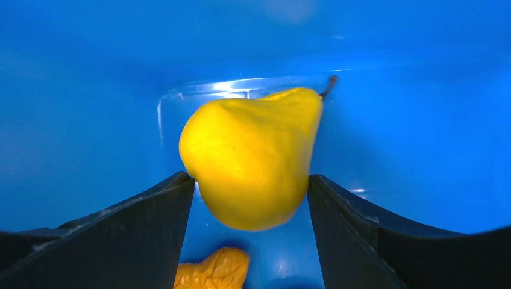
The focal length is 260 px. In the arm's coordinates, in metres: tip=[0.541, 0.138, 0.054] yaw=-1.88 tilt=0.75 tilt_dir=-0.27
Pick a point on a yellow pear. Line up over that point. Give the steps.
Yellow pear: pixel (253, 151)
Going straight down, the gripper lands at: (249, 175)
Error right in the picture ≈ 0.003 m
Error up in the picture ≈ 0.019 m
Picture right, in the arm's axes = (cos(yaw), sin(yaw)) = (cos(-1.88), sin(-1.88)) = (-0.304, -0.953)
Picture up, in the arm's axes = (-sin(yaw), cos(yaw)) = (0.953, -0.304)
Move = error right · picture right + error up · picture up = 0.003 · (-0.304, -0.953) + 0.019 · (0.953, -0.304) = (0.017, -0.009) m
Target = tip + move = (0.541, 0.138) + (0.017, -0.009) = (0.558, 0.129) m
Distance to move = √(0.017² + (-0.009)²) = 0.019 m
Lined up already (within 0.02 m)? 0.019 < 0.02, so yes
